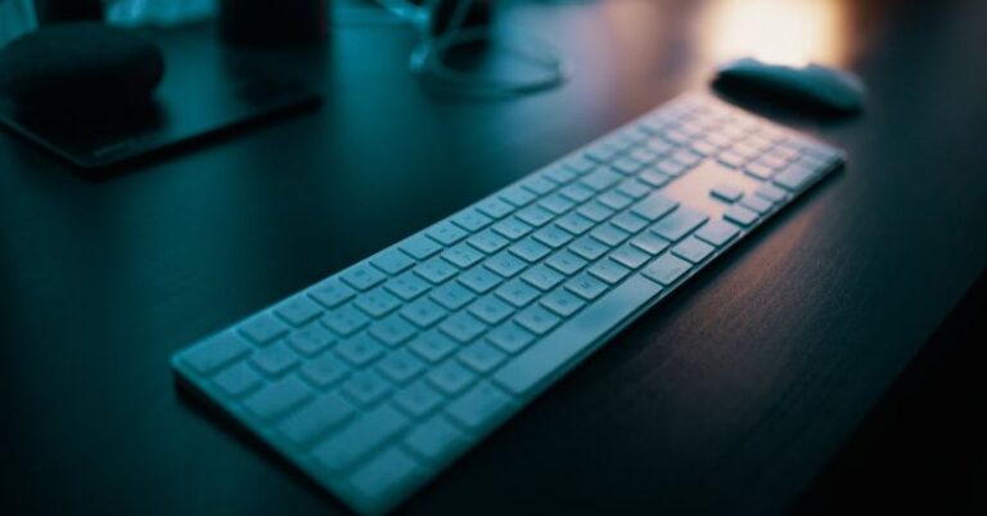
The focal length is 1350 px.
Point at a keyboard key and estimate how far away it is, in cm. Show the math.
Pixel: (360, 438)
Edge pixels: (319, 462), (401, 414)
Span in the image = √((401 − 319)² + (462 − 414)²) = 95 px
Physical span ≈ 3.4 cm
Depth = focal length × physical span / span in the image = 1350 × 3.4 / 95 = 48.3 cm
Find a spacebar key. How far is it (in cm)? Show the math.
Pixel: (576, 336)
Edge pixels: (504, 386), (653, 282)
Span in the image = √((653 − 504)² + (386 − 282)²) = 182 px
Physical span ≈ 7.4 cm
Depth = focal length × physical span / span in the image = 1350 × 7.4 / 182 = 54.9 cm
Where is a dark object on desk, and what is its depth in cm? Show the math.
Pixel: (796, 84)
Edge pixels: (717, 71), (864, 94)
Span in the image = √((864 − 717)² + (94 − 71)²) = 149 px
Physical span ≈ 9.1 cm
Depth = focal length × physical span / span in the image = 1350 × 9.1 / 149 = 82.4 cm
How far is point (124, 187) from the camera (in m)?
0.66
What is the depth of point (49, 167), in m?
0.67
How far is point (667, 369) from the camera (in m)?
0.55
